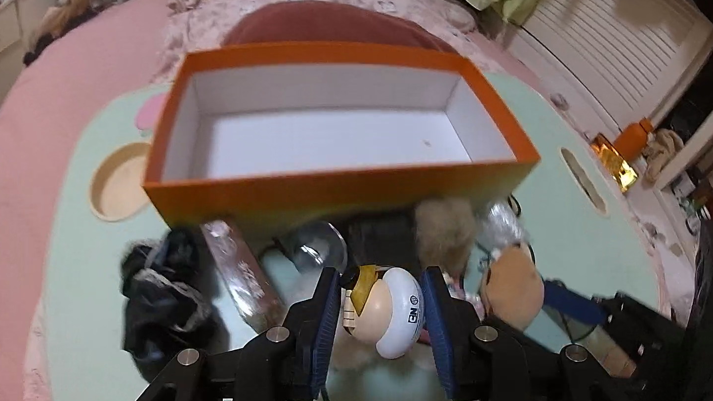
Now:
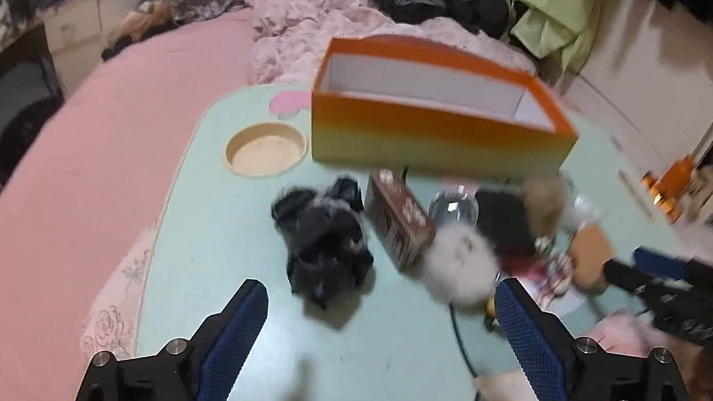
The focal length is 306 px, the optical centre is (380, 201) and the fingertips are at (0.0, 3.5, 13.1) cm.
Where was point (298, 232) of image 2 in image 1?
[127, 315]
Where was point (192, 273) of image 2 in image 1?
[78, 344]
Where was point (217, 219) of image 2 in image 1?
[88, 278]
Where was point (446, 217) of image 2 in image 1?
[306, 260]
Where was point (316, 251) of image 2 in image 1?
[143, 339]
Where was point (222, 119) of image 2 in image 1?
[90, 149]
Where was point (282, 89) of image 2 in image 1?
[154, 93]
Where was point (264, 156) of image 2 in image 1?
[132, 184]
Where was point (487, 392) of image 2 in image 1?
out of view
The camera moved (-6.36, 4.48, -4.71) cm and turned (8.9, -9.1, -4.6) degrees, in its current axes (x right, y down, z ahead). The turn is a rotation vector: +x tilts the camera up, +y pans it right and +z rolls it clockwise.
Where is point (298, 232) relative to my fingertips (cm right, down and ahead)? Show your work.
Match in image 1: (127, 315)
Lens distortion: too large to triangulate
Depth ≈ 15.6 cm
Right of the camera = (x − centre x) × depth ÷ focal length = (298 − 380) × 15.6 ÷ 306 = -4.2 cm
Down from the camera = (y − centre y) × depth ÷ focal length = (232 − 201) × 15.6 ÷ 306 = 1.6 cm
From the fingertips = (right, down, depth) − fingertips = (-4.2, 1.6, 15.6) − (0.0, 3.5, 13.1) = (-4.2, -1.9, 2.5) cm
Between the fingers? no
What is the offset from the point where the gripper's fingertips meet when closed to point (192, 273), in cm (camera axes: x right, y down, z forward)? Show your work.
Match in image 1: (78, 344)
Lens distortion: too large to triangulate
Depth ≈ 16.5 cm
Right of the camera ≈ -12.0 cm
Down from the camera ≈ 4.6 cm
From the fingertips = (right, down, depth) − fingertips = (-12.0, 4.6, 16.5) − (0.0, 3.5, 13.1) = (-12.0, 1.1, 3.4) cm
Between the fingers? no
